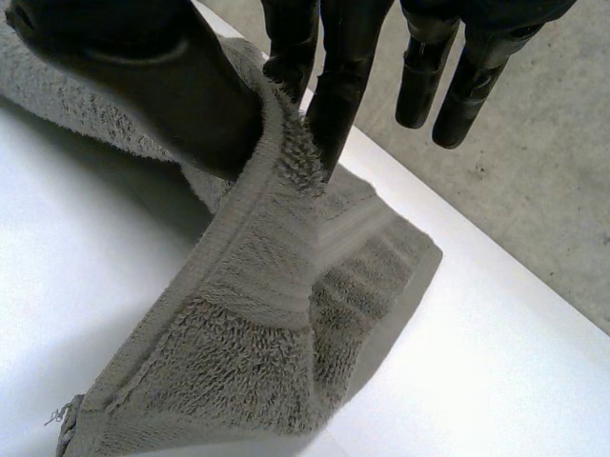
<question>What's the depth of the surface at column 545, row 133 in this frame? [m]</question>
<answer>0.564m.</answer>
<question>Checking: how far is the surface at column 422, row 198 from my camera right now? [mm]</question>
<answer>616mm.</answer>
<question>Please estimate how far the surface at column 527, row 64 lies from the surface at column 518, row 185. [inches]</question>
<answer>7.2in.</answer>
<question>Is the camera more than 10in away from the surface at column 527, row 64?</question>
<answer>Yes.</answer>
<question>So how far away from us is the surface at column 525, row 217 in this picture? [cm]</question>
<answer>59.6cm.</answer>
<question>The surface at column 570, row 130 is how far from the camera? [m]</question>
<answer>0.546m.</answer>
